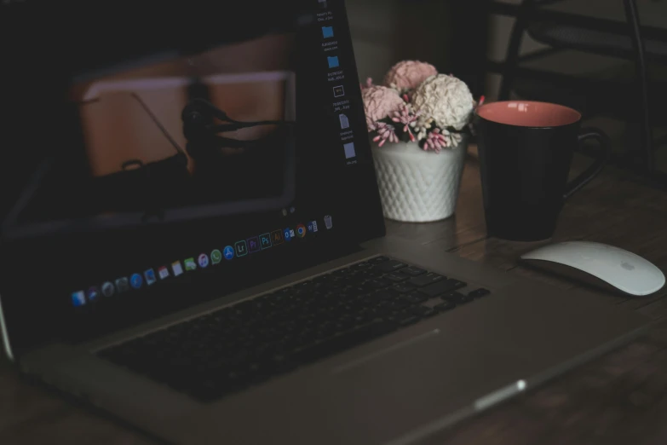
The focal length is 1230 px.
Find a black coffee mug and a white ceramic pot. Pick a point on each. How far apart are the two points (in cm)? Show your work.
Black coffee mug: pixel (530, 165), depth ~ 99.3 cm
White ceramic pot: pixel (418, 180), depth ~ 104.9 cm
Offset in the image plane ~ 8.7 cm
Depth offset = 104.9 - 99.3 = 5.6 cm
Distance = sqrt(offset in the image plane**2 + depth offset**2) = sqrt(8.7**2 + 5.6**2) = 10.3 cm
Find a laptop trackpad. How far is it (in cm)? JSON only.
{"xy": [386, 351], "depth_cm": 80.9}
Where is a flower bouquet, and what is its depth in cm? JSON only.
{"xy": [418, 139], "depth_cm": 103.5}
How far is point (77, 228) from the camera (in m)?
0.828
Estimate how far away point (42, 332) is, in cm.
82.2
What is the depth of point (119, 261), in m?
0.846
